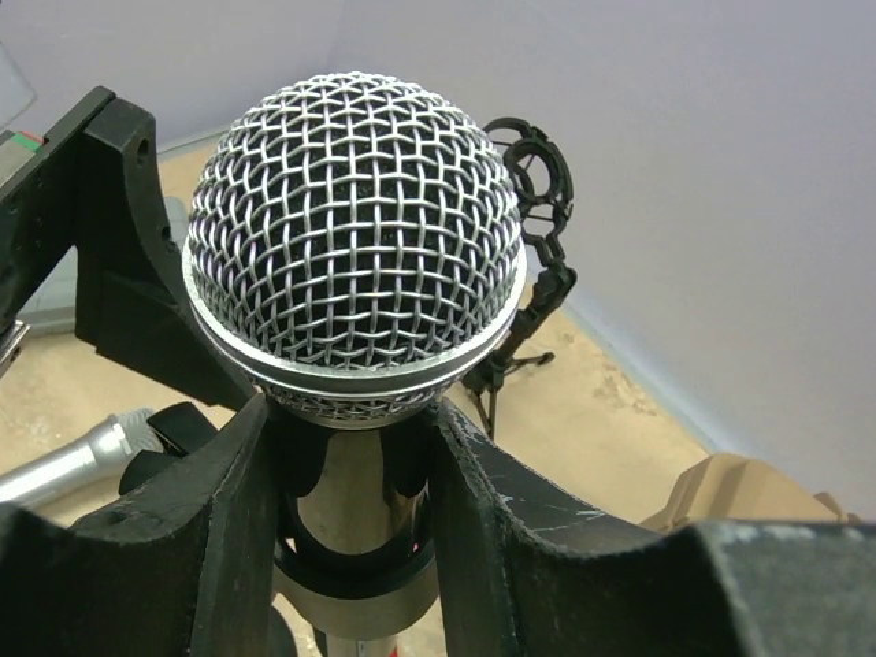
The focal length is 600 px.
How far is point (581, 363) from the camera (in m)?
0.665
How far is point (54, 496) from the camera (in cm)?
44.3
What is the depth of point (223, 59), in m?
0.718
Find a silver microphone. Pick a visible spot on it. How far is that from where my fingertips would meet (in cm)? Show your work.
Where the fingertips would meet: at (353, 442), depth ≈ 14.8 cm
Silver microphone: at (356, 260), depth ≈ 8.2 cm
Forward = object depth − fingertip depth = 8.2 − 14.8 = -6.6 cm
Right of the fingertips ≈ 0.1 cm
Down from the fingertips ≈ -3.7 cm
Distance = √(forward² + right² + down²) = √((-6.6)² + 0.1² + (-3.7)²) = 7.6 cm
